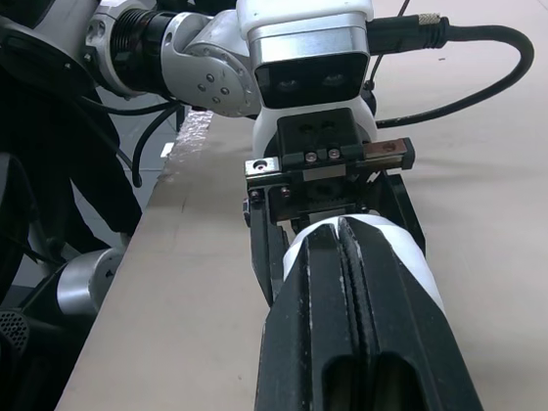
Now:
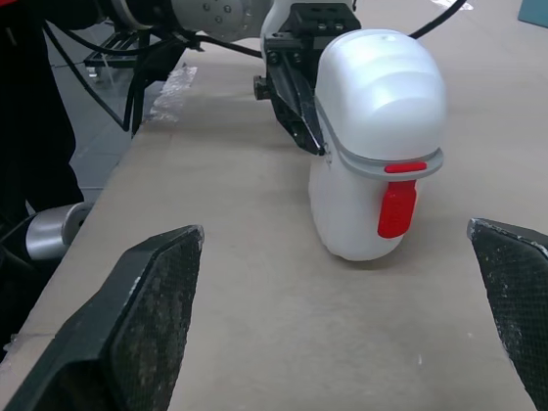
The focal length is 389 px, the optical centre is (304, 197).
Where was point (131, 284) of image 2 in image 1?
on the gripper
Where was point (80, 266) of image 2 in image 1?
[78, 404]
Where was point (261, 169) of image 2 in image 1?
hidden
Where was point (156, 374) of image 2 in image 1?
on the gripper
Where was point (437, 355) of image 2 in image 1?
out of view
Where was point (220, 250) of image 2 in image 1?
[222, 387]
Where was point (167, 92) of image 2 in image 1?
[184, 139]
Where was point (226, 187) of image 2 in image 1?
[235, 287]
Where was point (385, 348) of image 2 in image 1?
out of view
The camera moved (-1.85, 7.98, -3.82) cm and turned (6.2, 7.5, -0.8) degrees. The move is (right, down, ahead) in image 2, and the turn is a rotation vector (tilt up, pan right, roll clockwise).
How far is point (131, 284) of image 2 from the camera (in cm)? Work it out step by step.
Same point in image 1: it moves with the camera, so can't triangulate
Depth ≈ 6.6 cm
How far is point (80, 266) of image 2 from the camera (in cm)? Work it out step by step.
Same point in image 1: (78, 404)
Lens distortion: small
Corrected for the turn = (78, 404) rotated by (-6.2, -7.5, 0.8) degrees = (-20, 482)
Parallax in y = 482 − 266 = 216 px
Pixels from centre = 482 − 197 = 285 px
Depth = (focal length × move down − pixels from centre × move ahead) / parallax = (389 × 7.98 − 285 × (-3.82)) / 216 = (3104.22 − (-1088.7)) / 216 = 4192.92 / 216 = 19.4 cm
